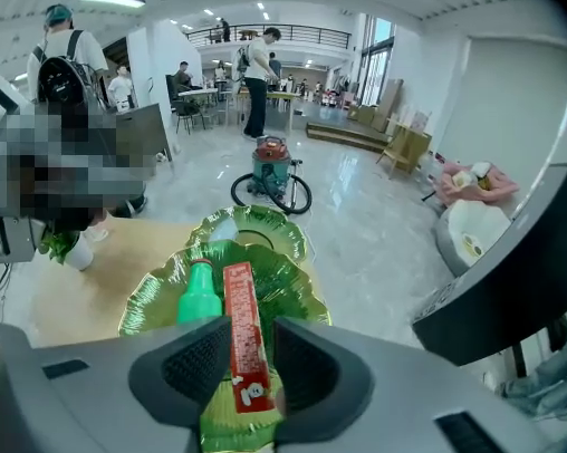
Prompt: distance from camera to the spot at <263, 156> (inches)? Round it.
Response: 49

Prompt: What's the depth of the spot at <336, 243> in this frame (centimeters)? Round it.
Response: 118

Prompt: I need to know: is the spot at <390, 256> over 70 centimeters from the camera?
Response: Yes.

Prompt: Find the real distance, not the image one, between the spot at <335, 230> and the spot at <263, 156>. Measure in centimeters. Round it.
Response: 78

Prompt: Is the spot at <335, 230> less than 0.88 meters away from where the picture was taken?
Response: No.

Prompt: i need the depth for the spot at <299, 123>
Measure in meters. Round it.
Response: 3.43

